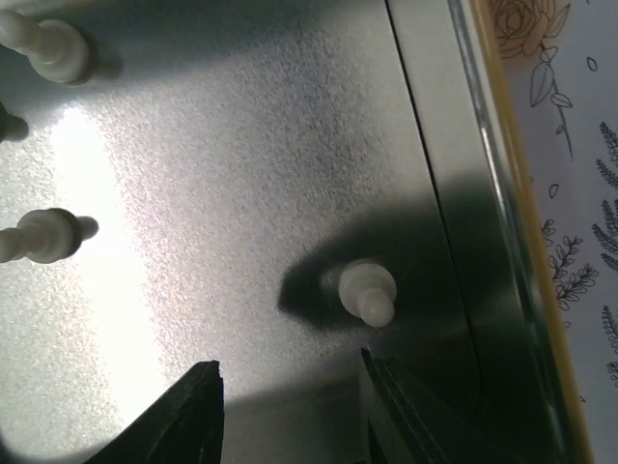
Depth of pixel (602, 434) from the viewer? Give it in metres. 0.133 m
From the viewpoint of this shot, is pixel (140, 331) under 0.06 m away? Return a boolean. false
